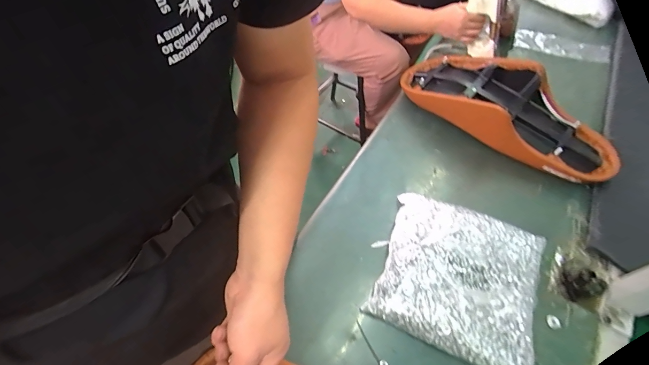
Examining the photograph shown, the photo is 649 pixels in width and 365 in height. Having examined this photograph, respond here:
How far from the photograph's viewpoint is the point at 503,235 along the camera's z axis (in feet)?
1.78

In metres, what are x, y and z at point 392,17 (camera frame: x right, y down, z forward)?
(0.192, -0.464, 0.910)

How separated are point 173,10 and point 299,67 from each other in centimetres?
17.3

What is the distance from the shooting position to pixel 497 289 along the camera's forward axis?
507mm

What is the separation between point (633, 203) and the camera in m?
0.57

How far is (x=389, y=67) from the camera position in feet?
3.51

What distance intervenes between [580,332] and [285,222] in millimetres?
504

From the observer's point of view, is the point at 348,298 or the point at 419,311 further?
the point at 348,298

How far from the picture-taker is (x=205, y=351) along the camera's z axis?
45.8 centimetres

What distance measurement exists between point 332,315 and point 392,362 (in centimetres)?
11.2

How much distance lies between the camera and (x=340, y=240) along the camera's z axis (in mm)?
603

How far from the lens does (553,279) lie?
21.75 inches

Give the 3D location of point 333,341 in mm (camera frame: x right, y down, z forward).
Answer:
(15, 247, 503)

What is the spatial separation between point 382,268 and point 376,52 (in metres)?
0.79

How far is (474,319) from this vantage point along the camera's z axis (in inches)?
18.58

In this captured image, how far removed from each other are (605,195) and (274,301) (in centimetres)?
64.8

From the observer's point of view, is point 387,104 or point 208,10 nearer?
point 208,10

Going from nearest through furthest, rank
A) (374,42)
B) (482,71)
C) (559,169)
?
(559,169), (482,71), (374,42)

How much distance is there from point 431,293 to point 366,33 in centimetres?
90.3

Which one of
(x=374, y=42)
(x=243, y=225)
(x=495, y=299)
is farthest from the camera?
(x=374, y=42)

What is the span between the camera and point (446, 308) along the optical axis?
18.99 inches

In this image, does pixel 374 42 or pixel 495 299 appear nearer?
pixel 495 299

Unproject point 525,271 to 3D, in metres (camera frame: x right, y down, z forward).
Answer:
(0.320, 0.141, 0.514)
